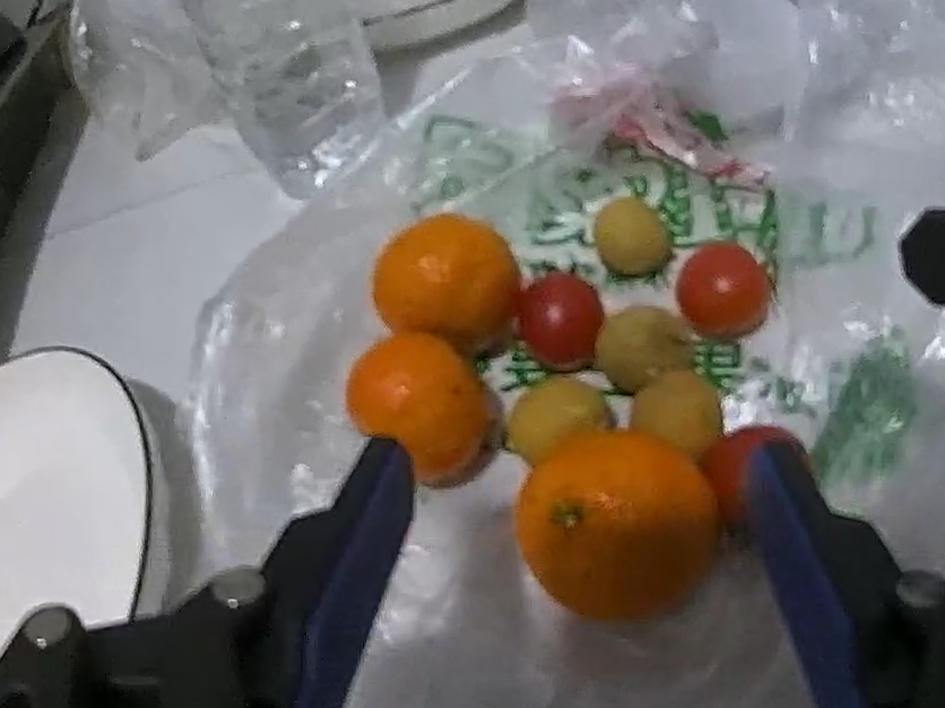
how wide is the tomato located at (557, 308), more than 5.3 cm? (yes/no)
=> no
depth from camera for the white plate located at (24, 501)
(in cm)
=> 19.1 cm
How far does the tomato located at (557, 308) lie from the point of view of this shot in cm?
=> 19.8 cm
